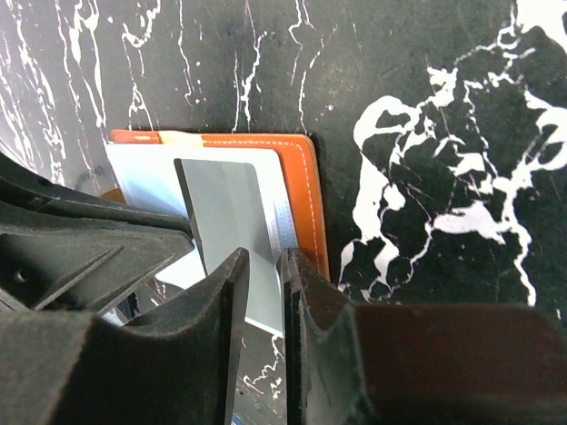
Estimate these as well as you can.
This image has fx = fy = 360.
Which has the larger depth value, the surface at 74,221 or the surface at 194,291? Tell me briefly.
The farther one is the surface at 74,221.
Which has the larger depth value, the surface at 61,101 or the surface at 447,164? Tell me briefly.
The farther one is the surface at 61,101.
Which has the larger depth value, the surface at 364,93 or the surface at 210,354? Tell me briefly.
The farther one is the surface at 364,93.
please estimate depth for the surface at 463,260
Tell me briefly.
Estimated at 4.2 inches.
Measure the surface at 74,221 to the surface at 447,164, straight line. Tell me briefly.
That's roughly 6.5 inches.
